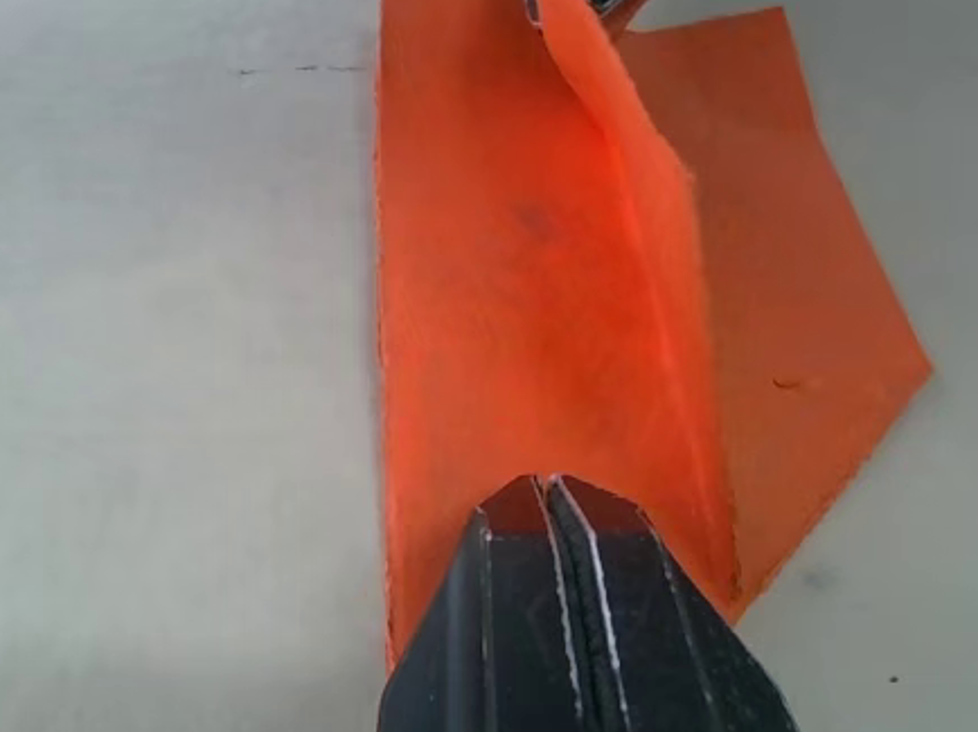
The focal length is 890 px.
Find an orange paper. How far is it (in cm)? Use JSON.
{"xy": [638, 300], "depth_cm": 12.0}
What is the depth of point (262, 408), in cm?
11.8
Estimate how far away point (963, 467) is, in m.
0.114
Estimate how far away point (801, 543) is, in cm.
10.5
